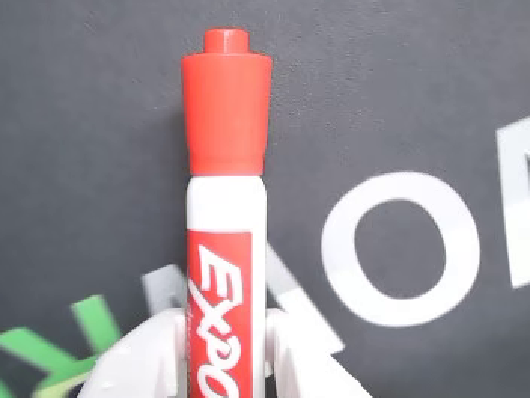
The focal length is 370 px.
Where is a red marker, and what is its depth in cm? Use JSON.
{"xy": [223, 77], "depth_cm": 8.1}
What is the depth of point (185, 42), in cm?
10.3
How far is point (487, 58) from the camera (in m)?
0.098
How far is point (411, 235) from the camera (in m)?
0.104
